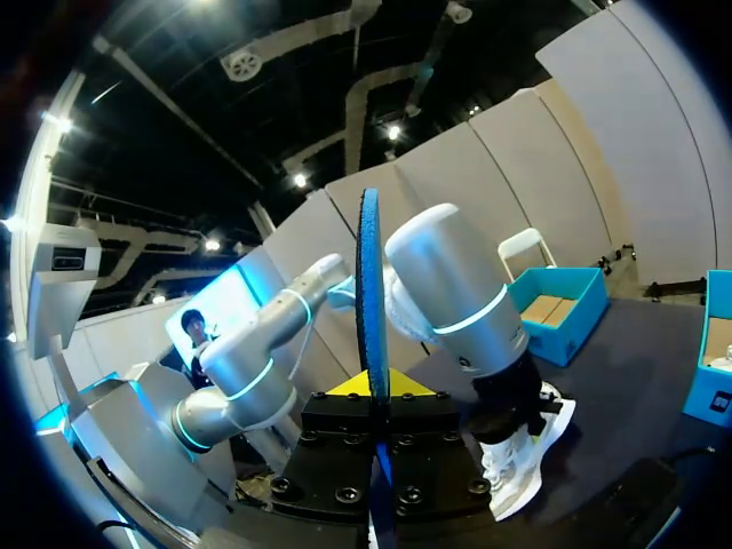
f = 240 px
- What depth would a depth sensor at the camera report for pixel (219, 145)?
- It's roughly 9.7 ft from the lens.
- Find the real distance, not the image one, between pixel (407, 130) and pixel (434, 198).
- It's about 12.9 ft.
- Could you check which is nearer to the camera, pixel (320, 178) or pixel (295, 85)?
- It looks like pixel (295, 85) is nearer.
